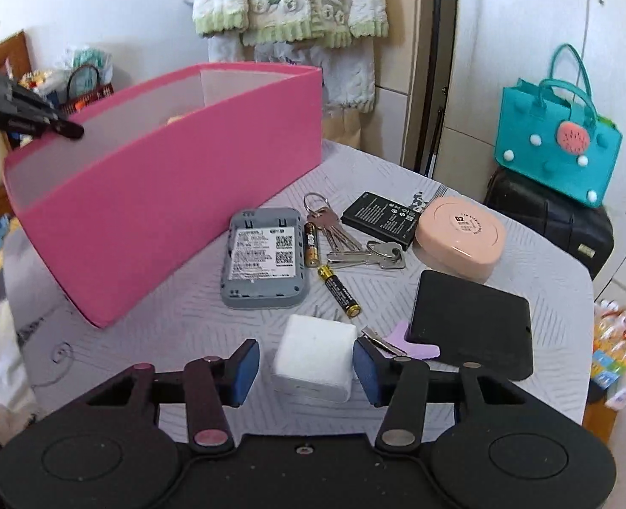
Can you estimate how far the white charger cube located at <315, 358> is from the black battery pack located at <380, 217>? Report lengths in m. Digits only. 0.154
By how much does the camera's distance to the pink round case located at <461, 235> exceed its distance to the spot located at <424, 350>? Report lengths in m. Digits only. 0.058
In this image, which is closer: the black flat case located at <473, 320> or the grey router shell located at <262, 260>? black flat case
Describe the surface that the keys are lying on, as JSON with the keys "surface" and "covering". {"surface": "table", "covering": "white patterned cloth"}
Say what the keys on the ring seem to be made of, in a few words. Metal
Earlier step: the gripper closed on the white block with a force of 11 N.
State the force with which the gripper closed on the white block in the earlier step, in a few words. 11 N
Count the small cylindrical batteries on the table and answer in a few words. Two batteries
